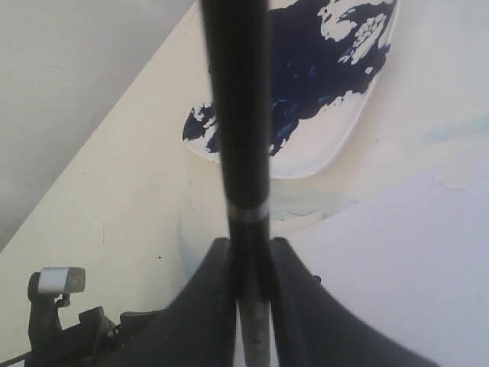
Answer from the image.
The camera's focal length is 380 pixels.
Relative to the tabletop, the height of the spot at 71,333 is 10.7 cm.
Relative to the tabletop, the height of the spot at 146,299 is 0.0 cm.
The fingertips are 16.5 cm off the tabletop.
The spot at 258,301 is 17.1 cm above the tabletop.
